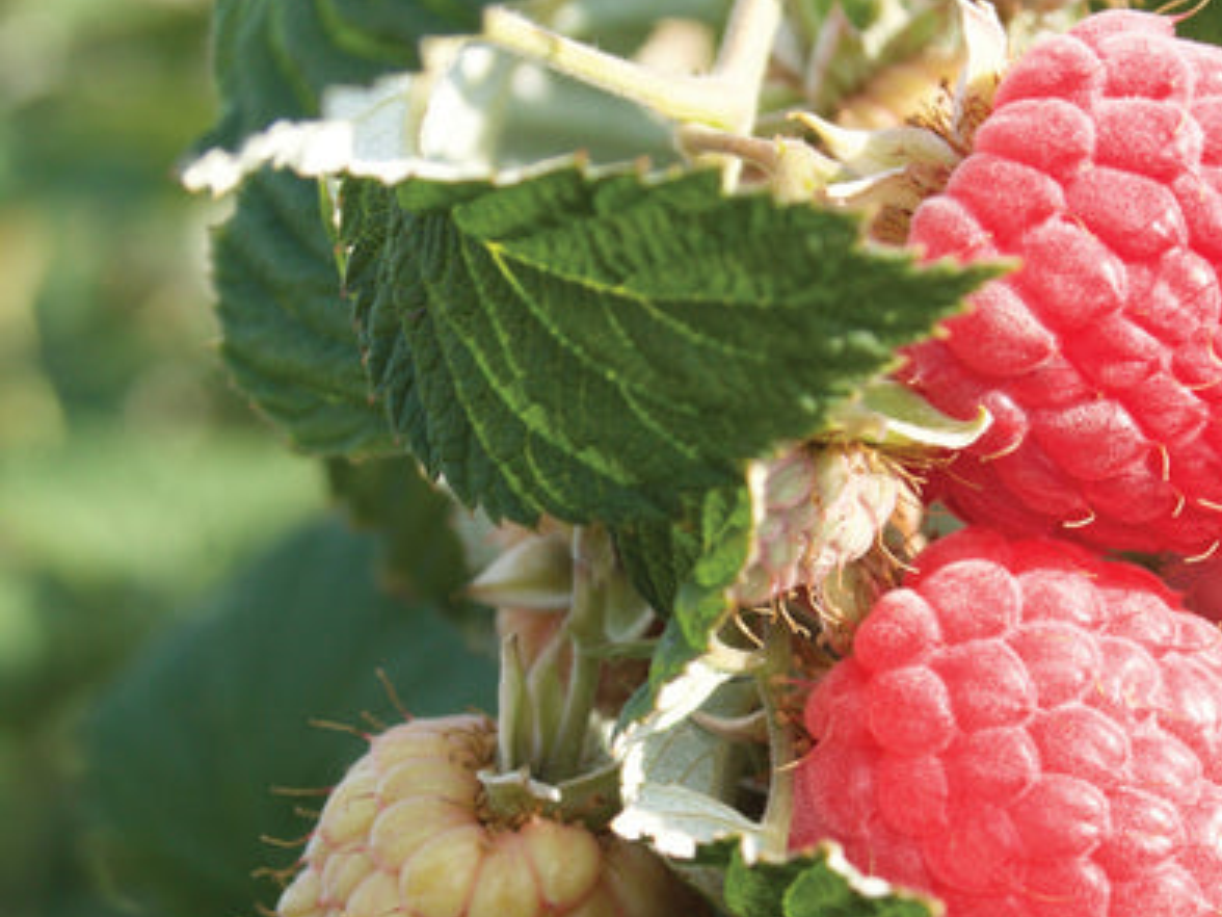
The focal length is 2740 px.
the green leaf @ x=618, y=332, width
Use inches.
0.6
